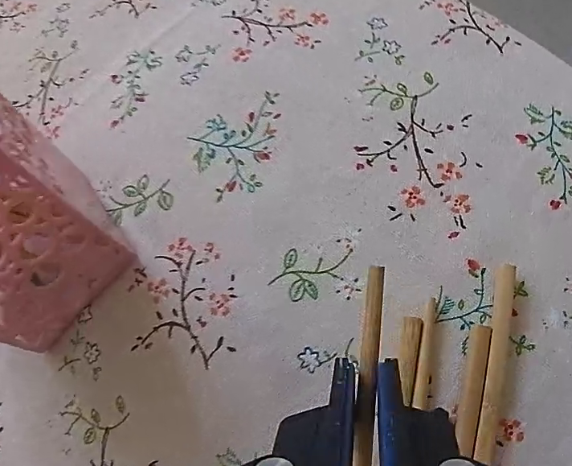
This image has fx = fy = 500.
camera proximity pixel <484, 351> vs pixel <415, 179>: Pixel <484, 351>.
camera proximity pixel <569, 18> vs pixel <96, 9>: Pixel <96, 9>.
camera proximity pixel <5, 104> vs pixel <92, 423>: Pixel <5, 104>.
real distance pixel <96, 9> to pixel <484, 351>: 12.0 inches.
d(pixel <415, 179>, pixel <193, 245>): 3.9 inches.
